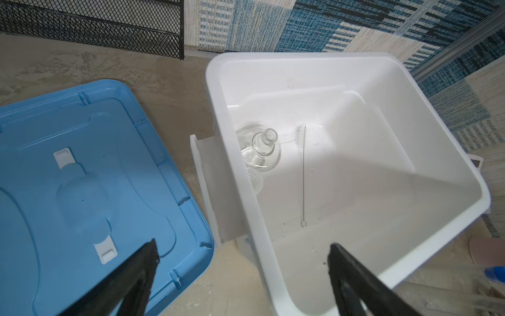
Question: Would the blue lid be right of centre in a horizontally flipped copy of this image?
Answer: Yes

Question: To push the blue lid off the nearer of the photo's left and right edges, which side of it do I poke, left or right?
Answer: Right

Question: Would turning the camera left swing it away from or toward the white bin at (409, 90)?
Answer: Away from

